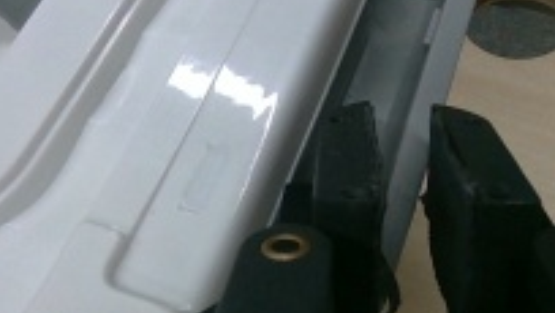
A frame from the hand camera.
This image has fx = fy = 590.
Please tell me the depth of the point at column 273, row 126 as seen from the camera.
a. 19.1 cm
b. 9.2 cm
b
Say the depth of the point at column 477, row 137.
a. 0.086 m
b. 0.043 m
a
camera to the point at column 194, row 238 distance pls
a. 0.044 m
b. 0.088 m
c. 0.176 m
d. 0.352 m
b
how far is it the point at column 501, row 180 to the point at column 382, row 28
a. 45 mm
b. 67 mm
b
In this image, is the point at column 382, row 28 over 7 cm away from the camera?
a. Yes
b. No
a
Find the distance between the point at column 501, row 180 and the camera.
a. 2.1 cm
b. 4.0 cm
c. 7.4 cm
c
